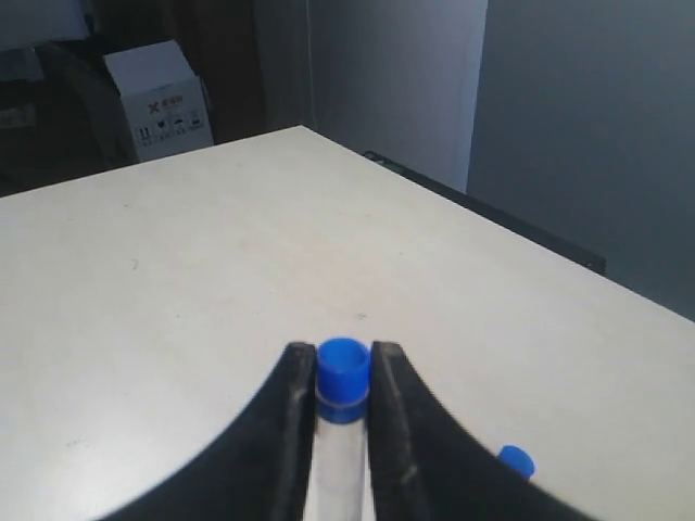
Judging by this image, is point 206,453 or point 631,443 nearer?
point 206,453

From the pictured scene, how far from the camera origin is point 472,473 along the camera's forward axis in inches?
2.75

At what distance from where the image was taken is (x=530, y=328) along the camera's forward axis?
402 millimetres

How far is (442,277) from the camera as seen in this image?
45.9 cm

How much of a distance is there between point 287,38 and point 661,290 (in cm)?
112.4

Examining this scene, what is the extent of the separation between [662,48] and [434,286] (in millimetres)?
460

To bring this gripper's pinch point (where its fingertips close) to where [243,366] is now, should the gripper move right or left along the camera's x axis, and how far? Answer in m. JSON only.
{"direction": "left", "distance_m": 0.070}

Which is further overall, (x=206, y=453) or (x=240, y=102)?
(x=240, y=102)

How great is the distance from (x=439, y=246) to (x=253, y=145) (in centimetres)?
33.9

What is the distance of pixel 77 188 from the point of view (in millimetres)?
621

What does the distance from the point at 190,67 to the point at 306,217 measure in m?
1.014

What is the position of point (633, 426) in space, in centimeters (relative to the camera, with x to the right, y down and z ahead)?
(17.4, 11.4, 32.6)

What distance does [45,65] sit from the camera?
5.605 ft

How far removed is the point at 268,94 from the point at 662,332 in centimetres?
145.6

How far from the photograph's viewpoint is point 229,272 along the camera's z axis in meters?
0.470

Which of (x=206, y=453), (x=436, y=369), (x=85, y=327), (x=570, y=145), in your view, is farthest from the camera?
(x=570, y=145)

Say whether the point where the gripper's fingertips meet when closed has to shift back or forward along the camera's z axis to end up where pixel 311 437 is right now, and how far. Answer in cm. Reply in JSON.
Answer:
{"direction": "back", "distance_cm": 1.9}

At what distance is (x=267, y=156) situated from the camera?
0.694 m

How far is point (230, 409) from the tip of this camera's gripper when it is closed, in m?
0.244

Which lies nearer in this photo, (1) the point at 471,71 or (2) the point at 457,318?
(2) the point at 457,318

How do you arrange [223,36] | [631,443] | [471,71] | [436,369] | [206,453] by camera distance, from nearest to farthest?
1. [206,453]
2. [631,443]
3. [436,369]
4. [471,71]
5. [223,36]

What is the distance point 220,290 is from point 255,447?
382 mm

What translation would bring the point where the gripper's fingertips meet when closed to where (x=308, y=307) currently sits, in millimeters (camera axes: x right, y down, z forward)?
(-29, 24, 305)

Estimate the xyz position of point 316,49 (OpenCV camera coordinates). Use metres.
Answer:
(-0.075, -0.478, 1.365)

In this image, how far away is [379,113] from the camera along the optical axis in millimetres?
1215

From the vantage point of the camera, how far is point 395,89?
1136 millimetres

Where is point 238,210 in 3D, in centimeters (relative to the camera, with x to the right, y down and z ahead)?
(-11.5, -2.9, 57.0)
